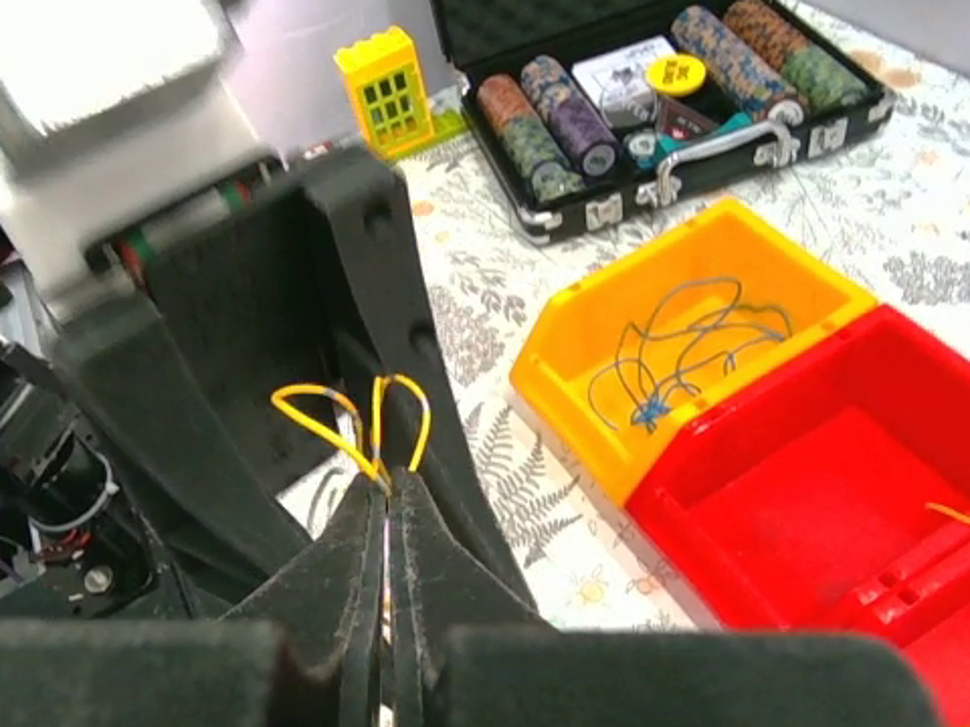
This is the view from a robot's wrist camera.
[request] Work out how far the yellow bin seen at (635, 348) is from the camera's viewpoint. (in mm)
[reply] I'd say 543 millimetres.
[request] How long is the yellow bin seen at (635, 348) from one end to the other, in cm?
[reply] That's around 18.2 centimetres.
